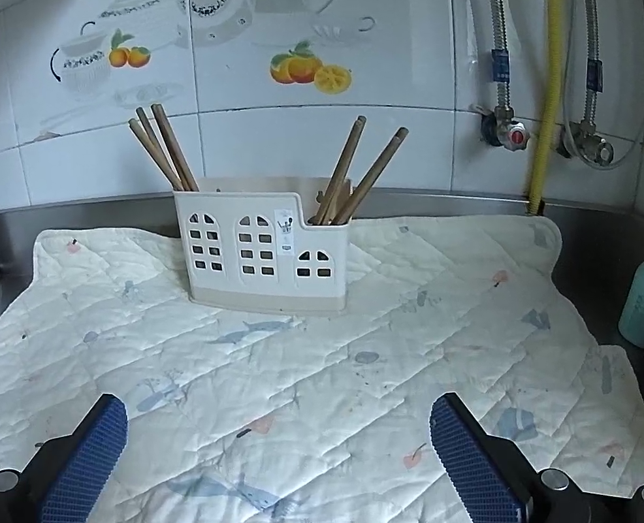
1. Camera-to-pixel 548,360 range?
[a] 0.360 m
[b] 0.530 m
[a] 0.360 m
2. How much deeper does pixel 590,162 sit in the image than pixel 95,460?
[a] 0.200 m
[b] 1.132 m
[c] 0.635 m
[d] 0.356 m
[d] 0.356 m
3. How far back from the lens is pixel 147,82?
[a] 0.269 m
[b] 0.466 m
[b] 0.466 m
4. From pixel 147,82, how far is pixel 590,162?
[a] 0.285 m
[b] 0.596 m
[b] 0.596 m
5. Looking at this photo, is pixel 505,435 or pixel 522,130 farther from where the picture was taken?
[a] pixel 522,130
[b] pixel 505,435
[a] pixel 522,130
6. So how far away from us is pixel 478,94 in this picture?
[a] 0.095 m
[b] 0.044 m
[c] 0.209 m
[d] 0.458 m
[d] 0.458 m
